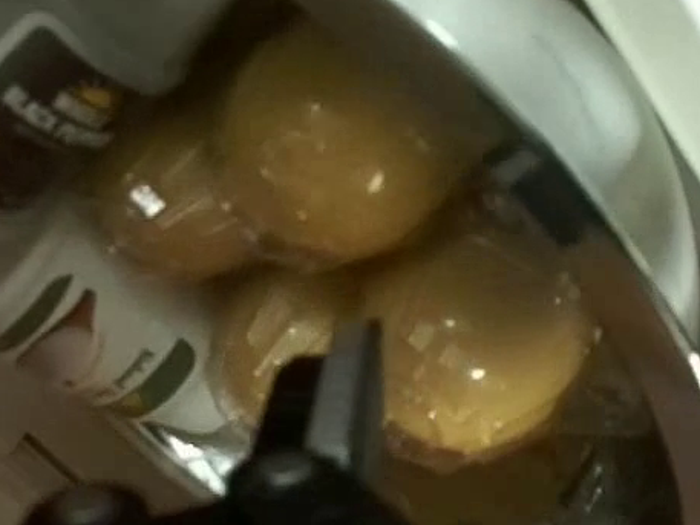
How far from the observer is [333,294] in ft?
0.67

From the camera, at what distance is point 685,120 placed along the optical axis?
20.7 cm

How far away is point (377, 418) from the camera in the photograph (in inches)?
5.36

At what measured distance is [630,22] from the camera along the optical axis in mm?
200

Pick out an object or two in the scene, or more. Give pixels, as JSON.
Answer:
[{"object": "silver bowl", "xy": [533, 40]}]

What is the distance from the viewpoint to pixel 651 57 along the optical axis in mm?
203

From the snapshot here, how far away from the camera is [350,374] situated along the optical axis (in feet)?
0.45

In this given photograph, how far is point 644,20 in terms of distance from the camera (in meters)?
0.20

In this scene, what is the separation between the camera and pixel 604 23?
200 mm
